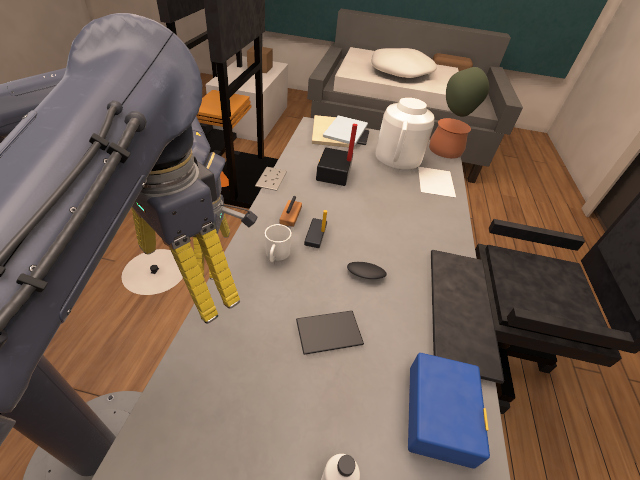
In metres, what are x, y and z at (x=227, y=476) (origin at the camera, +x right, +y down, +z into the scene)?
(-0.201, 0.514, 0.778)

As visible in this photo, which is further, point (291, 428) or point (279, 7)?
point (279, 7)

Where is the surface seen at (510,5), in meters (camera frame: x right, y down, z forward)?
(1.756, -2.161, 3.295)

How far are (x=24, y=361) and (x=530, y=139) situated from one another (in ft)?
15.063

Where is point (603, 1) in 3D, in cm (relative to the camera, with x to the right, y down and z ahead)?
(249.2, -209.6, 314.2)

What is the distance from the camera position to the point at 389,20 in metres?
3.264

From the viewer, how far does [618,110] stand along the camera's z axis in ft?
9.564

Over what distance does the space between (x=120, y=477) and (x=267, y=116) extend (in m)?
3.044

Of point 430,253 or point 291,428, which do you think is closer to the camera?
point 291,428

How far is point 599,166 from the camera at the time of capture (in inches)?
118.30

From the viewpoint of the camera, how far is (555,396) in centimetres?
178.3

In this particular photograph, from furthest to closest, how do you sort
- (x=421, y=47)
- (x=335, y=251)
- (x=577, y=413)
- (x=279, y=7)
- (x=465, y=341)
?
1. (x=279, y=7)
2. (x=421, y=47)
3. (x=577, y=413)
4. (x=335, y=251)
5. (x=465, y=341)

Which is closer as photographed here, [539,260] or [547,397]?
[539,260]

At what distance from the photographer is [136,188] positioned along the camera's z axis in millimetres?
245

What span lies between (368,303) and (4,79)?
4.331 meters

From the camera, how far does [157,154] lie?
26.4 centimetres

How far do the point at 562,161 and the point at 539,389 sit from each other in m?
2.710

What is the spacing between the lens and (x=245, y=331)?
103.7 centimetres

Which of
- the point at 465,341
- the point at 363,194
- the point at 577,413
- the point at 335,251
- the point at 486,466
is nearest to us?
the point at 486,466

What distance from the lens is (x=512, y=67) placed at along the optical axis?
3620 millimetres

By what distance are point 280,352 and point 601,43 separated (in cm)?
421.9

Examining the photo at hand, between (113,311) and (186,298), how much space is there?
37.0 cm

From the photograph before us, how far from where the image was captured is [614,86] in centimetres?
303.1
